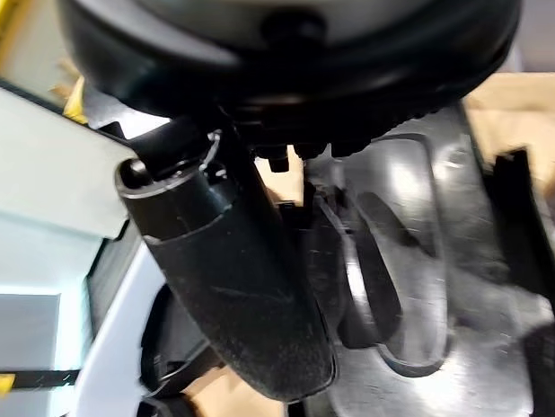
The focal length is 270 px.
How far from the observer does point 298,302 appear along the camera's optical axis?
0.260 feet

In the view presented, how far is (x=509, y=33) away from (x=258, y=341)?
0.10 m

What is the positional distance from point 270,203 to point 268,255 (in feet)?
0.05

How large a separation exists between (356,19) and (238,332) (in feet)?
0.26

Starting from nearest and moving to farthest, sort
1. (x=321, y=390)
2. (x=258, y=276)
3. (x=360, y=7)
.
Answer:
(x=360, y=7), (x=258, y=276), (x=321, y=390)

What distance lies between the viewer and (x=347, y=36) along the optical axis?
0.151ft

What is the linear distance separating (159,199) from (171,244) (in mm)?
12

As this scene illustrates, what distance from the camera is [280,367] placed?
8.9 centimetres

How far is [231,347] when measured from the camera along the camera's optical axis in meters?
0.08

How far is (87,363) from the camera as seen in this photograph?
330mm

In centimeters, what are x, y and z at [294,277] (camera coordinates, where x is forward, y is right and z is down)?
(7.8, 0.5, 2.0)

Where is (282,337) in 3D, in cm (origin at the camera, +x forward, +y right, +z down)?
(8.2, 0.1, 4.0)

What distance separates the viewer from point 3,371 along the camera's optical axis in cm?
67.3

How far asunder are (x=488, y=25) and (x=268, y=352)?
0.10m

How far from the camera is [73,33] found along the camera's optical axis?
1.92 inches

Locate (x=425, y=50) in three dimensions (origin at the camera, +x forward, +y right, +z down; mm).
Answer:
(49, 26, -28)

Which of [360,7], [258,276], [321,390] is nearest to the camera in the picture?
[360,7]

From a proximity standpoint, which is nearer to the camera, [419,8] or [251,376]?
[419,8]

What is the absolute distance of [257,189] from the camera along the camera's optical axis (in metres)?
0.07

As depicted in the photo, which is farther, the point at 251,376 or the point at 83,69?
the point at 251,376

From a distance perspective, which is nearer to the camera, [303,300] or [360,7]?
[360,7]

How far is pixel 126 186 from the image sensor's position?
60mm
